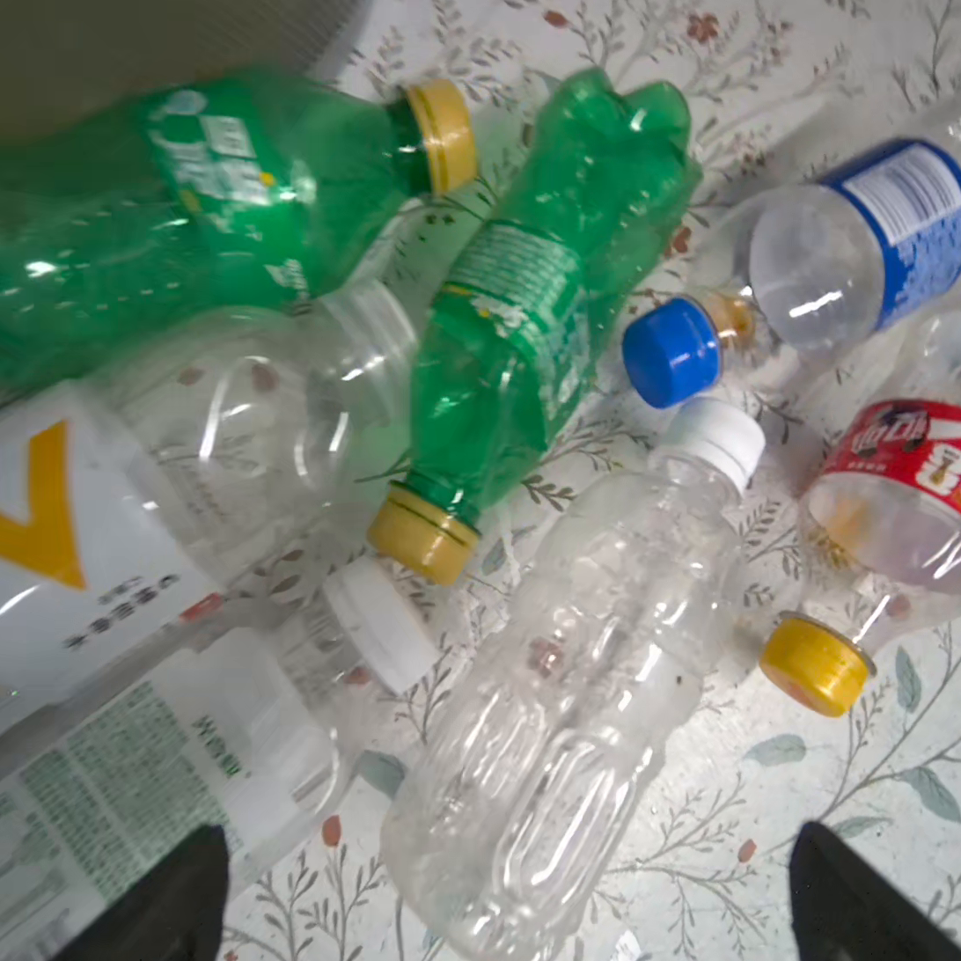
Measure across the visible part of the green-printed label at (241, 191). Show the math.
Real size ~ 2.9 cm
Opposite edges: (195, 218), (289, 163)
Size in pixels = sqrt((289 - 195)**2 + (218 - 163)**2) = 109 px
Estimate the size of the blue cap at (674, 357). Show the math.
Real size ~ 2.8 cm
Opposite edges: (650, 312), (694, 394)
Size in pixels = sqrt((694 - 650)**2 + (394 - 312)**2) = 93 px
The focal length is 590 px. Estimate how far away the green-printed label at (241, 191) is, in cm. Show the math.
Distance from the camera = focal length * real size / size in pixels = 590 * 2.9 / 109 = 15.7 cm
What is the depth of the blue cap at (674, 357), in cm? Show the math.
Distance from the camera = focal length * real size / size in pixels = 590 * 2.8 / 93 = 17.8 cm
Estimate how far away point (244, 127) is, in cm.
15.6
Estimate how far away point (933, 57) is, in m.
0.265
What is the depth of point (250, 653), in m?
0.161
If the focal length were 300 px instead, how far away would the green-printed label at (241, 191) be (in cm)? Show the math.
Distance from the camera = focal length * real size / size in pixels = 300 * 2.9 / 109 = 8.0 cm
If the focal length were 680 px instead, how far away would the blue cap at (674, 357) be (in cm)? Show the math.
Distance from the camera = focal length * real size / size in pixels = 680 * 2.8 / 93 = 20.5 cm
